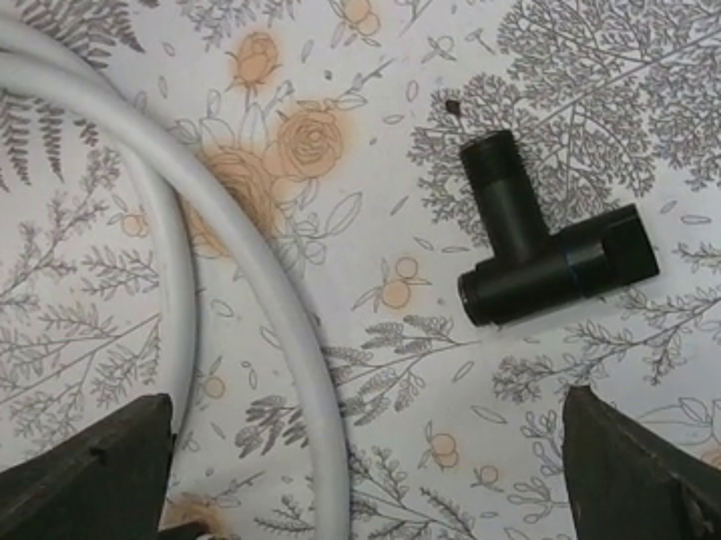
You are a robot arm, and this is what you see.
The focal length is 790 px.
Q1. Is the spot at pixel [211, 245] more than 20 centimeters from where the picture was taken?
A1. yes

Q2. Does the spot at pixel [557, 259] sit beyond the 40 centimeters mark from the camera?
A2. no

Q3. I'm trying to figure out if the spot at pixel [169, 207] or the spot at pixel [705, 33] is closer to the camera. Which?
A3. the spot at pixel [705, 33]

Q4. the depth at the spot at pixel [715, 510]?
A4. 8.7 centimeters

